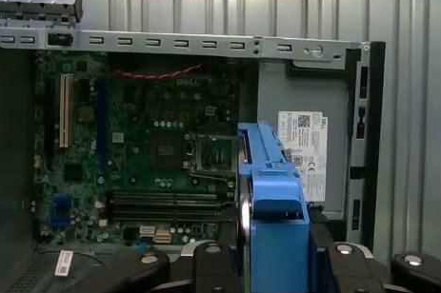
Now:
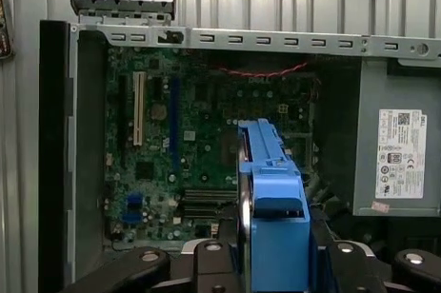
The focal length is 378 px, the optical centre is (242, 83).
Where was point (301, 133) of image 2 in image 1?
[228, 136]
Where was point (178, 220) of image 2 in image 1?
[104, 222]
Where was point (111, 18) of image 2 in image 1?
[15, 20]
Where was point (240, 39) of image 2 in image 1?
[129, 41]
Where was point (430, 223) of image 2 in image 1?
[335, 226]
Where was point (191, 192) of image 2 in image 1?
[120, 194]
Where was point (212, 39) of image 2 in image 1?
[102, 41]
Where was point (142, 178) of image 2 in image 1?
[70, 180]
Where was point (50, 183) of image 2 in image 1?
out of view
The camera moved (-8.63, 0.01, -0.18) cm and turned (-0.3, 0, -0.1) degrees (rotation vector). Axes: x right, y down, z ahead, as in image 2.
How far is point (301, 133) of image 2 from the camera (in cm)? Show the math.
In image 1: (228, 136)
Lens distortion: small
With the camera's turn undone = (228, 136) rotated by (0.3, 0, 0.1) degrees = (228, 134)
Shift in x = 228 - 301 = -73 px
Pixels from centre = 228 - 242 = -14 px
Depth = (focal length · move right - pixels from centre · move ahead) / shift = (378 · (-8.63) - (-14) · (-0.18)) / (-73) = (-3262.14 - 2.52) / (-73) = -3264.66 / (-73) = 44.7 cm
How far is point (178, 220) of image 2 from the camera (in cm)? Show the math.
In image 1: (104, 222)
Lens distortion: small
With the camera's turn undone = (104, 222) rotated by (0.3, 0, 0.1) degrees = (104, 220)
Shift in x = 104 - 178 = -74 px
Pixels from centre = 104 - 242 = -138 px
Depth = (focal length · move right - pixels from centre · move ahead) / shift = (378 · (-8.63) - (-138) · (-0.18)) / (-74) = (-3262.14 - 24.84) / (-74) = -3286.98 / (-74) = 44.4 cm
